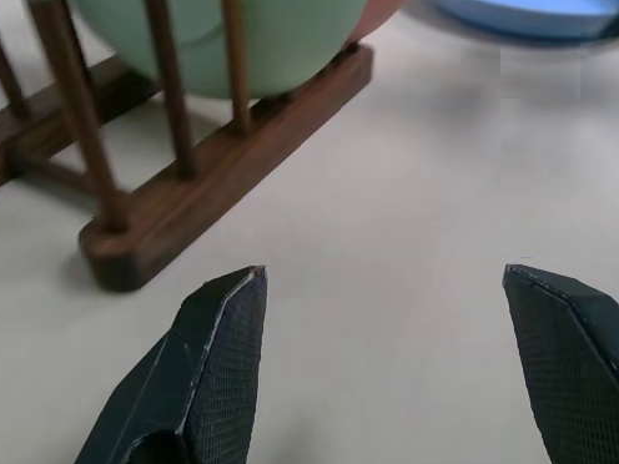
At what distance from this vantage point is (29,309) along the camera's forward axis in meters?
0.175

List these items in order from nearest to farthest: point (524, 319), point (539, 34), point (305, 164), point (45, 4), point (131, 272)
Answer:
point (524, 319), point (45, 4), point (131, 272), point (305, 164), point (539, 34)

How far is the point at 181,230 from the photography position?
0.187 m

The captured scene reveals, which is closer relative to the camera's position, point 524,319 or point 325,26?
point 524,319

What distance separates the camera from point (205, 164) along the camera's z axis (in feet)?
0.667

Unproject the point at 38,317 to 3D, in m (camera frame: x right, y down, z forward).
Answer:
(-0.092, 0.029, 0.173)

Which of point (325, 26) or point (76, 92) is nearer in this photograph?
point (76, 92)

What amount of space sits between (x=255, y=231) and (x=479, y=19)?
10.67 inches

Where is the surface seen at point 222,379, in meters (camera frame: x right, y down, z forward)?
(-0.013, 0.022, 0.073)

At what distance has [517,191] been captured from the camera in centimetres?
22.8

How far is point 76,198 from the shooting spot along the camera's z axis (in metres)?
0.218

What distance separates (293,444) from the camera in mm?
136

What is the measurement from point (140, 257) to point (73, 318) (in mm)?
31

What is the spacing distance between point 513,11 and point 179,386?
368mm

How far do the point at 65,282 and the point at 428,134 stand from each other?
0.186 m

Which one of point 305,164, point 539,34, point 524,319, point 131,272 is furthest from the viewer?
point 539,34

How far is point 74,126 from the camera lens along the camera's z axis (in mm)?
146

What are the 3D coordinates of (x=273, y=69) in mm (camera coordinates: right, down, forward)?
(-15, -70, 213)

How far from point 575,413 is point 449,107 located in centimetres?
24.0

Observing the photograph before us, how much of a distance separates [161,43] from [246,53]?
49 millimetres

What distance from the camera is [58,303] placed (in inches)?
6.99

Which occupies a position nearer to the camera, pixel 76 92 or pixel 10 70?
pixel 76 92

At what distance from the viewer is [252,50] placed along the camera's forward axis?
20.3 cm
